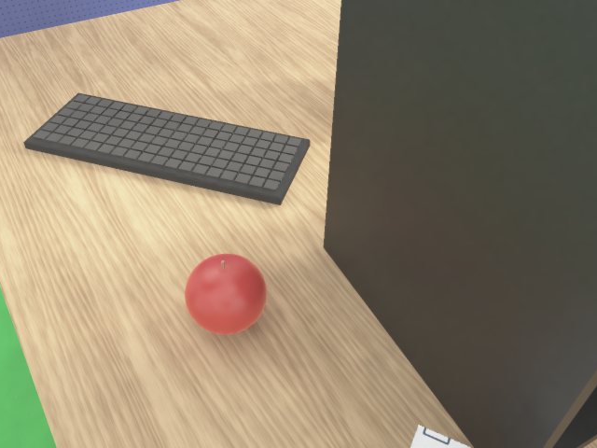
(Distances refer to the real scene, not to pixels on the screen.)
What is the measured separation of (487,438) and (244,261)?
0.27m

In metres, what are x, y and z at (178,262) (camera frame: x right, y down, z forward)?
(-0.133, 0.043, 0.650)

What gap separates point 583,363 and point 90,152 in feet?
2.08

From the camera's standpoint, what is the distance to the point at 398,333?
0.56 metres

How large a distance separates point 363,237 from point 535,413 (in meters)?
0.23

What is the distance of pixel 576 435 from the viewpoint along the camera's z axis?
1.618ft

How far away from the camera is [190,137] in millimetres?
790

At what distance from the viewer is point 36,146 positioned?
77.9 centimetres

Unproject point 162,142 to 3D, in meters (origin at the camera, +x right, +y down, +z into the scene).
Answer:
(-0.181, -0.109, 0.781)

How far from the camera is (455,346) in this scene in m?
0.48

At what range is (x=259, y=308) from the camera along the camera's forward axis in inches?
21.92

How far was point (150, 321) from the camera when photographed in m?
0.59

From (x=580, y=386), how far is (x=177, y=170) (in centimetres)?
53.6

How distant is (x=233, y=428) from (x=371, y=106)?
0.990ft

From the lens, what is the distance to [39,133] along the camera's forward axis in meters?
0.79

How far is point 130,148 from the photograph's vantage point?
2.540ft

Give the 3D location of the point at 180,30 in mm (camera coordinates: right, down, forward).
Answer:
(-212, -348, 1052)
